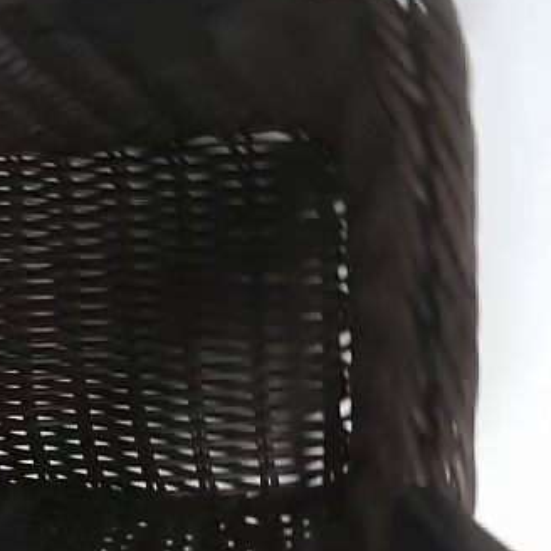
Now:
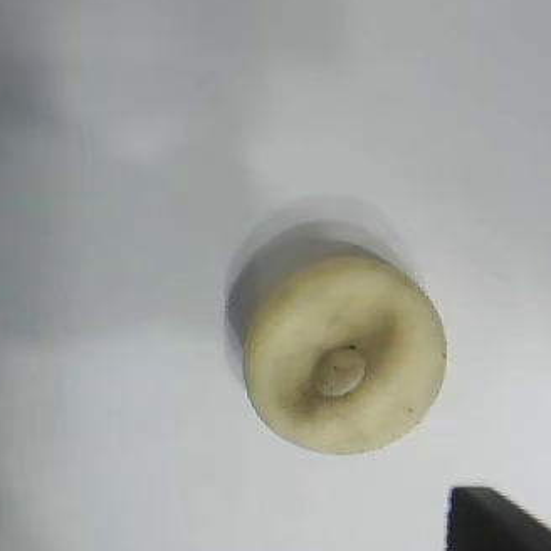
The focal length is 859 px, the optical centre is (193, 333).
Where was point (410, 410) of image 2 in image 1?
out of view
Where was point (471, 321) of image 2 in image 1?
out of view
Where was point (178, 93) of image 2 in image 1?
out of view
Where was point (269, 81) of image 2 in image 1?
out of view
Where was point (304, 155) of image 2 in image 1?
out of view
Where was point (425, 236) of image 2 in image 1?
out of view
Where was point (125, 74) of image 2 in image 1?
out of view
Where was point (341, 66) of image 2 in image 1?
out of view
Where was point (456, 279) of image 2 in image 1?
out of view
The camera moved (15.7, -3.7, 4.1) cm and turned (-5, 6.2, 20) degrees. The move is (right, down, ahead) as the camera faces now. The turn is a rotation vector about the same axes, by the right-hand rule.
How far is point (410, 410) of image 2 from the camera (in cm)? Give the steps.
In image 1: out of view, so can't triangulate
Depth by eye ≈ 24.4 cm
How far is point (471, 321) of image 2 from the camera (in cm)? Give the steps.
In image 1: out of view, so can't triangulate
Depth by eye ≈ 26.4 cm
